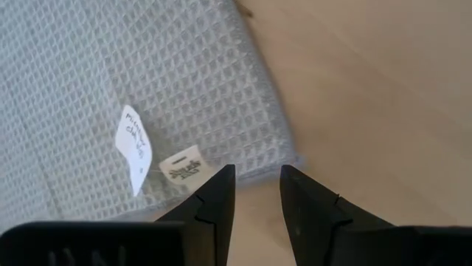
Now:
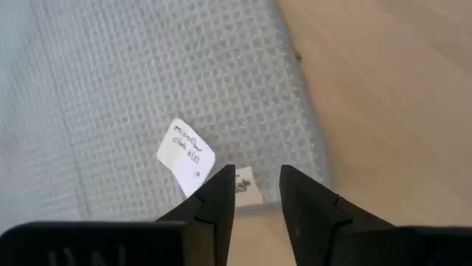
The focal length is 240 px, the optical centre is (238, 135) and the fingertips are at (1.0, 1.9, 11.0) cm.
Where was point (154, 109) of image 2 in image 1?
[105, 98]
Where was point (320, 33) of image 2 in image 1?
out of view
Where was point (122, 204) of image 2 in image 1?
[90, 204]
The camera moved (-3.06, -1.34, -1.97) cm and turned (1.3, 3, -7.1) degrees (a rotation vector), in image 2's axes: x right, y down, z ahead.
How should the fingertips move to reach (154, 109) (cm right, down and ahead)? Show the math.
Same point in image 1: (105, 98)
Lens distortion: small
With the camera's turn undone = (105, 98) rotated by (-1.3, -3, 7.1) degrees = (94, 85)
Disparity in x = 94 - 154 = -60 px
Pixels from centre = 94 - 238 = -144 px
Depth = (focal length * move right - pixels from centre * move ahead) / disparity = (240 * (-3.06) - (-144) * (-1.97)) / (-60) = (-734.4 - 283.68) / (-60) = -1018.08 / (-60) = 17.0 cm
Right of the camera = (x - centre x) * depth / focal length = (154 - 238) * 17.0 / 240 = -6.0 cm
Down from the camera = (y - centre y) * depth / focal length = (109 - 135) * 17.0 / 240 = -1.8 cm
From the fingertips = (right, down, depth) - fingertips = (-6.0, -1.8, 17.0) - (1.0, 1.9, 11.0) = (-7.0, -3.7, 6.0) cm
If I closed now, would that point be between the fingertips? no
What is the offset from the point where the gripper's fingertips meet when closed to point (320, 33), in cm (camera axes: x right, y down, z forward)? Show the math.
Same point in image 1: out of view, so can't triangulate
Estimated depth: about 13.7 cm
Right of the camera = (x - centre x) * depth / focal length = (320 - 238) * 13.7 / 240 = 4.7 cm
Down from the camera = (y - centre y) * depth / focal length = (33 - 135) * 13.7 / 240 = -5.8 cm
From the fingertips = (right, down, depth) - fingertips = (4.7, -5.8, 13.7) - (1.0, 1.9, 11.0) = (3.7, -7.7, 2.7) cm
If I closed now, would that point be between the fingertips? no
